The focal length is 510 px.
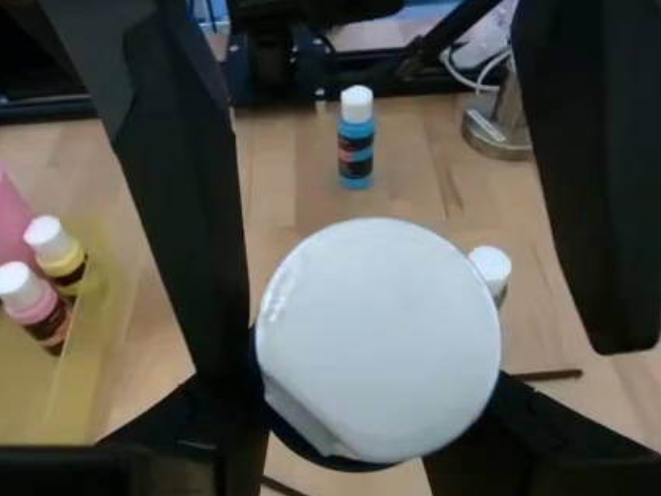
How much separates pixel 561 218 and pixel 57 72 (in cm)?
12.0

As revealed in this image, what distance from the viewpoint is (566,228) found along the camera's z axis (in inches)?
3.14

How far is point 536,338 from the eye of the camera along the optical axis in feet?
1.323

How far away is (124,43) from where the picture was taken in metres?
0.070

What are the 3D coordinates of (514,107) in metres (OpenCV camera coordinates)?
(0.179, -0.138, 0.518)

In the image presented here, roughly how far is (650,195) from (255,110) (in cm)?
56.9

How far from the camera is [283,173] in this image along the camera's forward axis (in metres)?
0.529

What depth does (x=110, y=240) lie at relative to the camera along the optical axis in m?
0.476

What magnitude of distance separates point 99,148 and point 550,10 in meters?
0.571

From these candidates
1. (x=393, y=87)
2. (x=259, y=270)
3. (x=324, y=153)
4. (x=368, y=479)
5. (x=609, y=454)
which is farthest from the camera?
(x=393, y=87)

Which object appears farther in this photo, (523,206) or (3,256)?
(523,206)

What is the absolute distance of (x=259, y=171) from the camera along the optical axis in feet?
1.739

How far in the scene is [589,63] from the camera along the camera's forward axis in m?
0.070

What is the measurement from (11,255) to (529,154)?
0.476 meters

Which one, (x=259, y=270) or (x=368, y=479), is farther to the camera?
(x=259, y=270)

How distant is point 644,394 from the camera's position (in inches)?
14.73

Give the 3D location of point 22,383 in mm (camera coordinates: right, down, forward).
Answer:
(-246, 108, 382)

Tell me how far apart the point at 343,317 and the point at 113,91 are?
0.046m

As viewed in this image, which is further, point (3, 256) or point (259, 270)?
point (259, 270)

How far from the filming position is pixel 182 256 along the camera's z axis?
0.069m

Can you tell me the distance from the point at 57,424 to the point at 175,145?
1.111 ft

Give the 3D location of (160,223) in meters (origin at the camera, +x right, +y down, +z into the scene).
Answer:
(-0.024, -0.003, 0.069)

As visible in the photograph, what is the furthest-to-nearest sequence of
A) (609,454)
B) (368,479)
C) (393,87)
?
1. (393,87)
2. (368,479)
3. (609,454)
